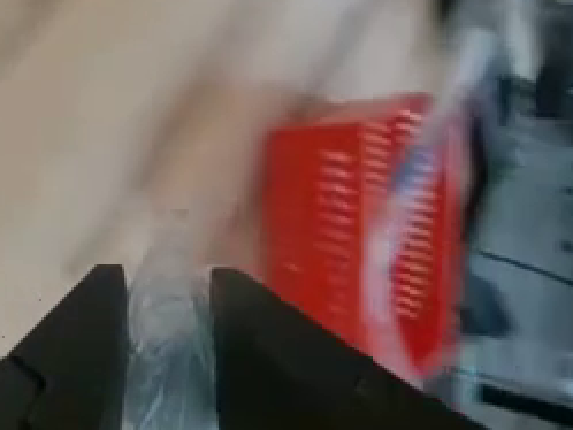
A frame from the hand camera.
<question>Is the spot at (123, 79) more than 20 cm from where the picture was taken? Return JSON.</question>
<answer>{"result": true}</answer>
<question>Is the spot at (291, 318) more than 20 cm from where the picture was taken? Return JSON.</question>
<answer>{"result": false}</answer>
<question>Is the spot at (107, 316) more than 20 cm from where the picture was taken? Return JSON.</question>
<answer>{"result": false}</answer>
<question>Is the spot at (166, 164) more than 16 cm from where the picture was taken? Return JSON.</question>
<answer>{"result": true}</answer>
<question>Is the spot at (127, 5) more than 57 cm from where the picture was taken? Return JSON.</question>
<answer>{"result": false}</answer>
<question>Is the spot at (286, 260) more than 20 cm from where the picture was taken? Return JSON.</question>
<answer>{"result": true}</answer>
